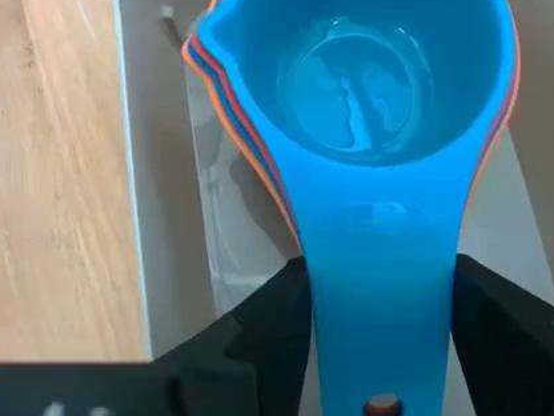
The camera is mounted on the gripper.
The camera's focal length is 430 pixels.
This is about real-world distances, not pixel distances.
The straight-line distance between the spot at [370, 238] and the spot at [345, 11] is 2.8 inches.
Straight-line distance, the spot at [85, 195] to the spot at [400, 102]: 4.5 inches.
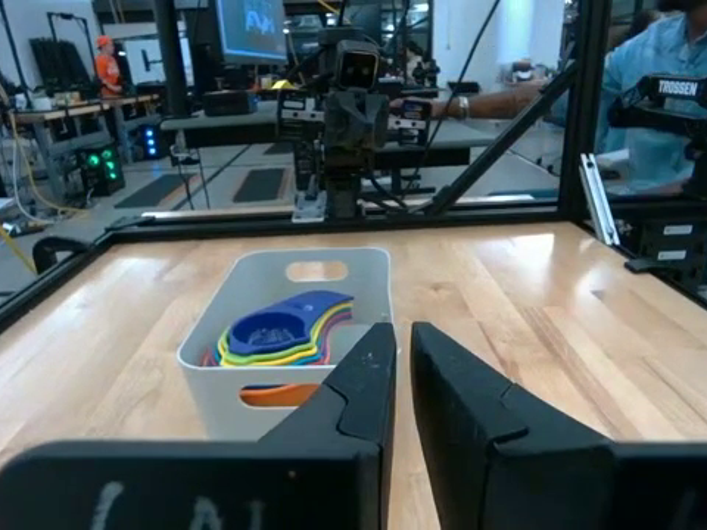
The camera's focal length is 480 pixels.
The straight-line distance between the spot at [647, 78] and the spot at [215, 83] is 36.7 inches.
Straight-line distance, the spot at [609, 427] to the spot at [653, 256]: 21.7 inches.
